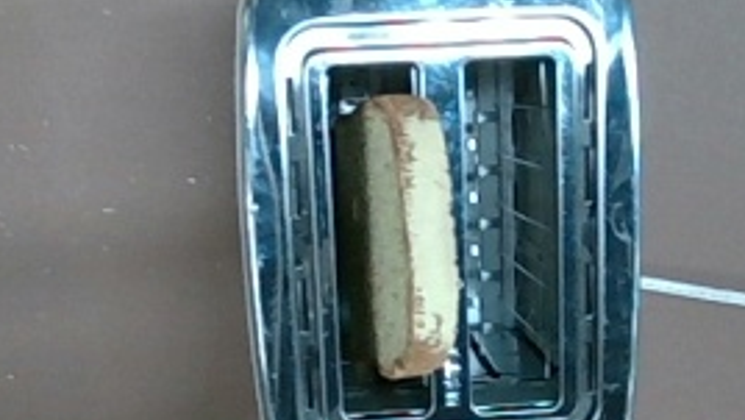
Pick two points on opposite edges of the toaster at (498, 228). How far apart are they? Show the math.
Physical size ≈ 15.4 cm
Edge pixels: (243, 228), (637, 228)
Apparent size = 637 - 243 = 394 px
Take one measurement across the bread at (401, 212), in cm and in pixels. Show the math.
Physical size ≈ 10.0 cm
Edge pixels: (381, 95), (430, 372)
Apparent size = √((430 - 381)² + (372 - 95)²) = 281 px
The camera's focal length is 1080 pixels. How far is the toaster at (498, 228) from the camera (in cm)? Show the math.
Depth = focal length · physical size / apparent size = 1080 · 15.4 / 394 = 42.2 cm
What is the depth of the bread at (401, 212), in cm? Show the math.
Depth = focal length · physical size / apparent size = 1080 · 10.0 / 281 = 38.4 cm
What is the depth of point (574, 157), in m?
0.41
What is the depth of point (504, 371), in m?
0.48
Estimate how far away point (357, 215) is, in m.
0.42
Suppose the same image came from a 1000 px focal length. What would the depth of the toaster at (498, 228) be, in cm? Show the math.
Depth = focal length · physical size / apparent size = 1000 · 15.4 / 394 = 39.1 cm
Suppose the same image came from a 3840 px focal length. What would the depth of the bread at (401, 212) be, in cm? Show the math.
Depth = focal length · physical size / apparent size = 3840 · 10.0 / 281 = 136.7 cm
